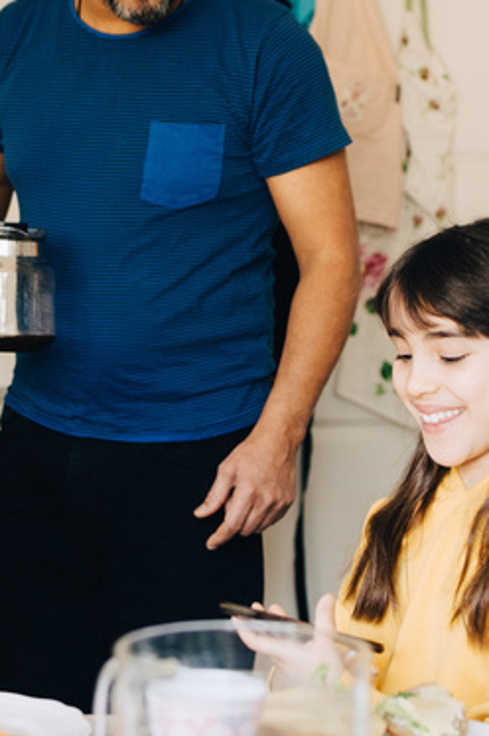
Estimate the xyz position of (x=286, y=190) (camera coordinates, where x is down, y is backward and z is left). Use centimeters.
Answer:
(-24, -167, -6)

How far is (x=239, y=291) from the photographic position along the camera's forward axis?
168 centimetres

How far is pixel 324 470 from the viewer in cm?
282

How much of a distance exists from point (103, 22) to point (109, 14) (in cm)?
1

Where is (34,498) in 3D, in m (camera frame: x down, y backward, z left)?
(0.17, -1.70, 0.28)

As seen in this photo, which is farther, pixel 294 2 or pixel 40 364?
pixel 294 2

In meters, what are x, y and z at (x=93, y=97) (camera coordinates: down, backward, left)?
(-0.37, -1.69, 0.20)

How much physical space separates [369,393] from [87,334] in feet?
3.89

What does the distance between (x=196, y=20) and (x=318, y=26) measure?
3.44 feet

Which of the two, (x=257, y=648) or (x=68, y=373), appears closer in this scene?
(x=257, y=648)

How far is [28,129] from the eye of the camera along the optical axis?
173cm

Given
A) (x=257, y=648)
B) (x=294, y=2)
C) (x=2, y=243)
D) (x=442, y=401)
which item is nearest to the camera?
(x=257, y=648)

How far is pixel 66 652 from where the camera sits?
5.44ft

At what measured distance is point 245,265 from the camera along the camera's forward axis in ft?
5.56

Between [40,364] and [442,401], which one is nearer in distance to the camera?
[442,401]

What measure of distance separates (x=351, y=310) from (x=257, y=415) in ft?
0.62

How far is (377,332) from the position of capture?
273 cm

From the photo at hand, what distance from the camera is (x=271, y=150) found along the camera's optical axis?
1.66 meters

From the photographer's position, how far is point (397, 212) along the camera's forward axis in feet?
8.79

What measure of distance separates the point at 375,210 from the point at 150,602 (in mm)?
1255

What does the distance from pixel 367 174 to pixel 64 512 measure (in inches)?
49.3

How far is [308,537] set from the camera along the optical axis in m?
2.83

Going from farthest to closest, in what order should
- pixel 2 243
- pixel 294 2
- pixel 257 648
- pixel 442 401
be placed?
pixel 294 2, pixel 2 243, pixel 442 401, pixel 257 648
